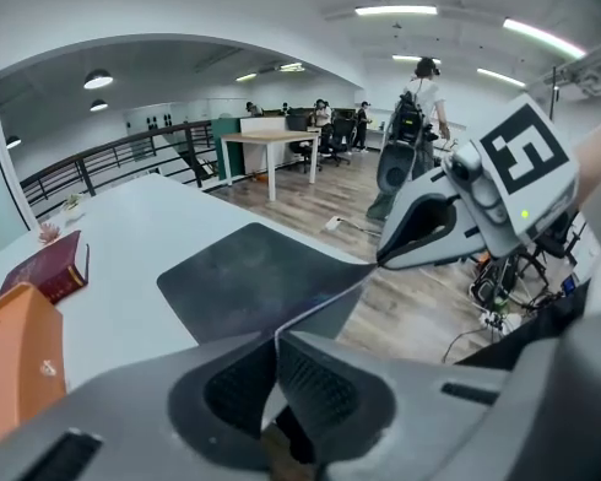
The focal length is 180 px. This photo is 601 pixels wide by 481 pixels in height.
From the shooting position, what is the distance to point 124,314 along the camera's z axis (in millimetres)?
167

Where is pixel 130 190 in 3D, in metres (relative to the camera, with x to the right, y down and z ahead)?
(-0.634, -0.192, 0.518)

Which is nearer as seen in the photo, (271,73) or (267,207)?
(267,207)

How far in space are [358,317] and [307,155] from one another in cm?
318.3

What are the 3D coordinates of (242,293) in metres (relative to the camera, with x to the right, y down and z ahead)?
(-0.071, 0.067, 0.217)

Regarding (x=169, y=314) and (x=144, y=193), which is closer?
(x=169, y=314)

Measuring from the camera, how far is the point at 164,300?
19.6cm

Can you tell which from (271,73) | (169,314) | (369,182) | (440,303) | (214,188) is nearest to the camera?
(169,314)

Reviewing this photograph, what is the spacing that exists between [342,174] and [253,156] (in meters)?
1.583

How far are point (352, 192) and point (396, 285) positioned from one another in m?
1.682

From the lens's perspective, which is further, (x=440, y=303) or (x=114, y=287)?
(x=440, y=303)

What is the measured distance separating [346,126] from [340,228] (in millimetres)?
2701

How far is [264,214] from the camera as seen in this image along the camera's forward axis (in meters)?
1.932

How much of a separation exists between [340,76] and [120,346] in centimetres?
583.6

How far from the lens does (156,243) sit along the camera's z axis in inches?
11.23

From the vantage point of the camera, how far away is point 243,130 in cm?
238.5

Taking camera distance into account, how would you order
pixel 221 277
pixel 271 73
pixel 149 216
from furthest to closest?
pixel 271 73, pixel 149 216, pixel 221 277

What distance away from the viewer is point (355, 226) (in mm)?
1817

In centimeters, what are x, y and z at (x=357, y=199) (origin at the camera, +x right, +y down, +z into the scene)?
(74.7, -53.2, 236.3)

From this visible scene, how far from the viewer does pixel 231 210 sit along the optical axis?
39.6 cm

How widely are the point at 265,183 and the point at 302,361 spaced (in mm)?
2846

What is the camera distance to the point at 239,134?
88.72 inches

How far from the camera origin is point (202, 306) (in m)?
0.196
